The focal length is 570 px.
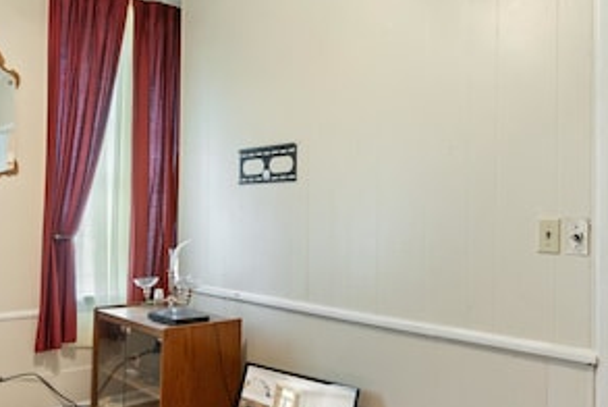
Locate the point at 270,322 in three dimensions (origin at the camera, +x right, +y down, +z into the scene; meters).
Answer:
(-0.18, 0.61, 2.86)

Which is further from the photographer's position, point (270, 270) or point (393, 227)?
point (270, 270)

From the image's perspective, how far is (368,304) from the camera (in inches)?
95.6

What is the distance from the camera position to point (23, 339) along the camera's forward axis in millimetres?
3052

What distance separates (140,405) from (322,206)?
4.50ft

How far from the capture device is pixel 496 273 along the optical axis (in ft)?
6.68

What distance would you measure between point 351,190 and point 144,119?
5.25ft

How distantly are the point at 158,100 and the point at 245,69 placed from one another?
0.75m

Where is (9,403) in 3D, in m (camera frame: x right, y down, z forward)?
(-1.62, 1.10, 2.98)

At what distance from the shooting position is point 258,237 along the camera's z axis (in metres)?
2.97

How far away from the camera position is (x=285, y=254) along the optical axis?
2811 mm

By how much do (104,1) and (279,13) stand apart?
3.77ft

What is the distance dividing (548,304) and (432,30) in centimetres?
110

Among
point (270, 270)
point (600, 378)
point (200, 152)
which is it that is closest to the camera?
point (600, 378)

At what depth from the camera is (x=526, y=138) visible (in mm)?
1989

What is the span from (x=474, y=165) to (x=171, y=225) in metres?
2.08

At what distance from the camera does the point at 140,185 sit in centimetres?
343

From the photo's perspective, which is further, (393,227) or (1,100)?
(1,100)

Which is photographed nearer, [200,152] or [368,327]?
[368,327]

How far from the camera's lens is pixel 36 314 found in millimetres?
3103

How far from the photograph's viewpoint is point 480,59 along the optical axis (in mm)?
2109

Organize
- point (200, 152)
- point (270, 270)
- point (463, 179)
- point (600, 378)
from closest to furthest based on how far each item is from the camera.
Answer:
point (600, 378) → point (463, 179) → point (270, 270) → point (200, 152)

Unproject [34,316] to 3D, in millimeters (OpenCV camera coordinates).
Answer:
(-1525, 640, 3094)
